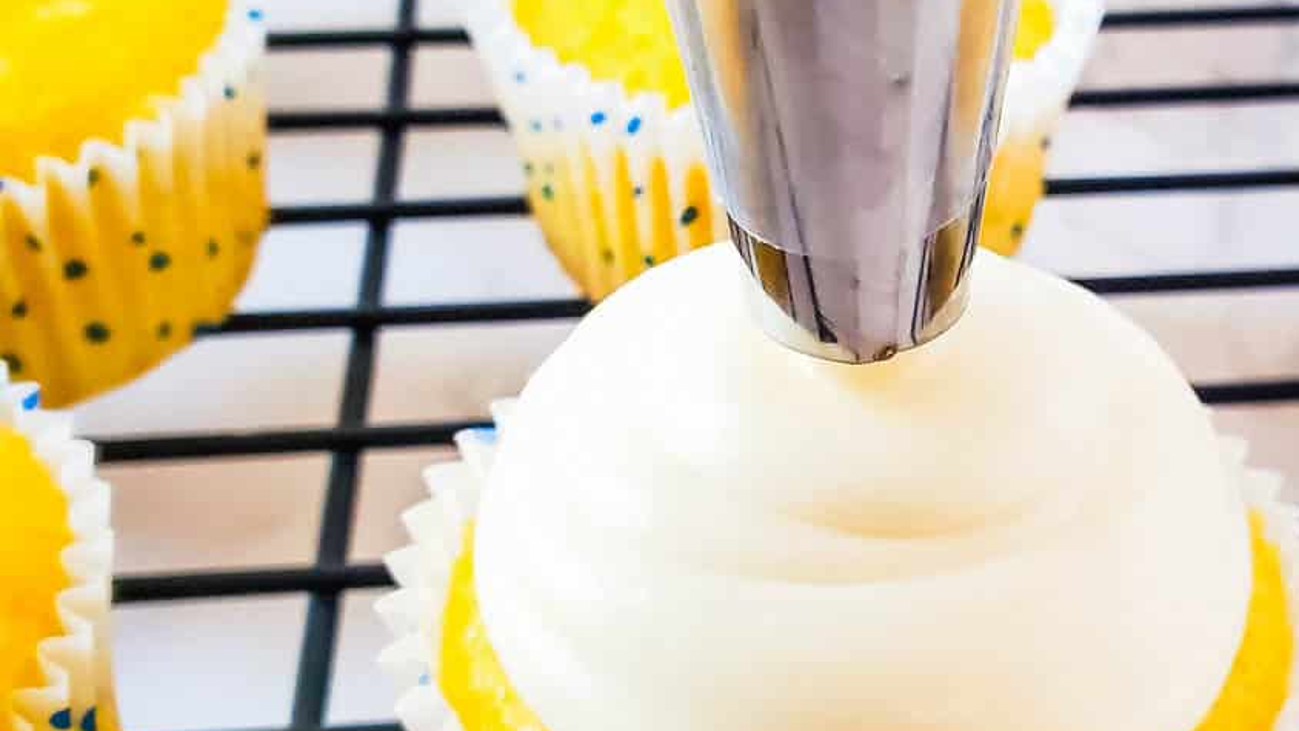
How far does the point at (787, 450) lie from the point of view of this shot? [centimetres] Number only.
19.0
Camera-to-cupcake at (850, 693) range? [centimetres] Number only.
18.7
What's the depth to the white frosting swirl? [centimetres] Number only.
18.9
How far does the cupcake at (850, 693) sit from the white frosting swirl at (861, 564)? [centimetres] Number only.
0.9
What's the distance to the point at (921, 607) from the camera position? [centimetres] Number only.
18.8
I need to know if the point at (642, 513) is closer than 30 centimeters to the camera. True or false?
true
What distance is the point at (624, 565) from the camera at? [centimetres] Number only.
19.2
